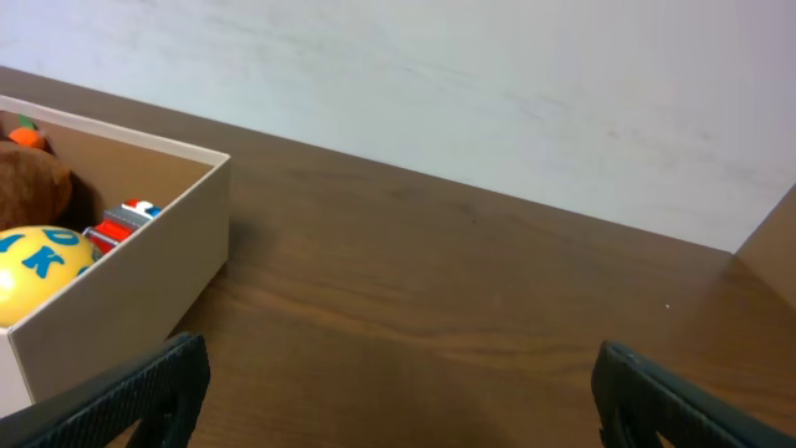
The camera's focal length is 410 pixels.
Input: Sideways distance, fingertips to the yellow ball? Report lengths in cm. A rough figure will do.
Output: left: 17 centimeters
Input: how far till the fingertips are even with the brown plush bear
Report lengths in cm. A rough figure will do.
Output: approximately 18 centimeters
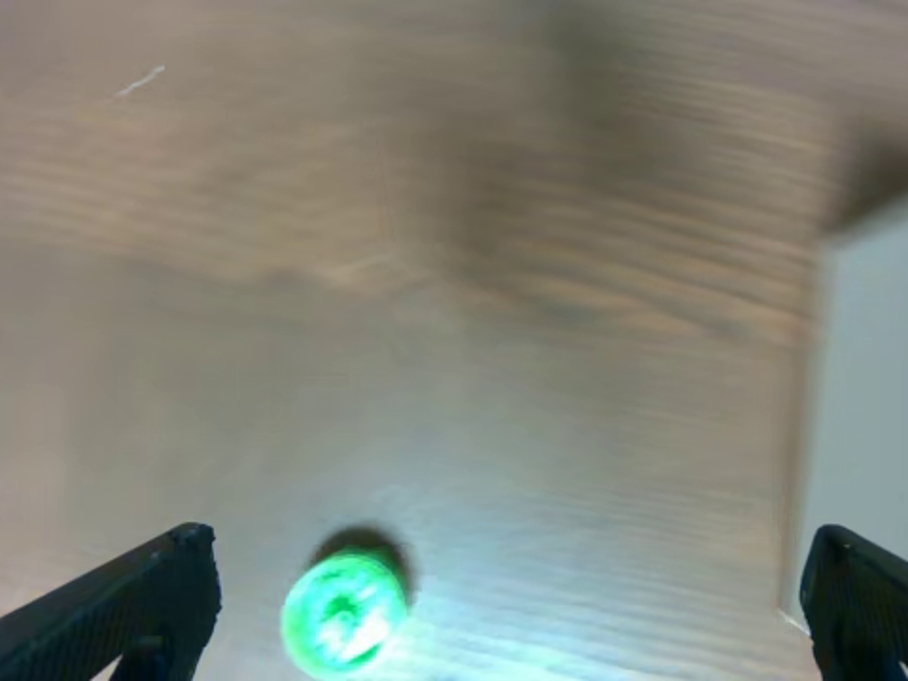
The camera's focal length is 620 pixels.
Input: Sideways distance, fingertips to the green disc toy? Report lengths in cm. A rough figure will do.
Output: left: 7 centimeters
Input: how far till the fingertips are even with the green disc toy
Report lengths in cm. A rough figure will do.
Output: approximately 12 centimeters
